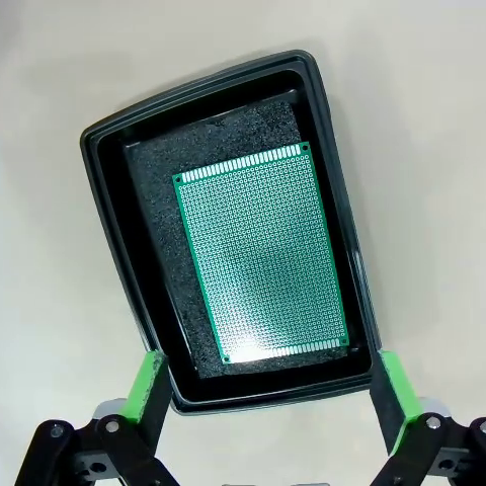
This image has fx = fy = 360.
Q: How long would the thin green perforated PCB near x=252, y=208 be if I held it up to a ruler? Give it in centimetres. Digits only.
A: 12.0
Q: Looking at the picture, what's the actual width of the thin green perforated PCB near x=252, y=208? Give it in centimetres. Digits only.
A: 7.9
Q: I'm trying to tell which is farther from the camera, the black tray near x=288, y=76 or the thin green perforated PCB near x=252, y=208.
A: thin green perforated PCB
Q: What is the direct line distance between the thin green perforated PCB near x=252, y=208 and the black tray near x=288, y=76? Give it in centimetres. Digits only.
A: 7.5
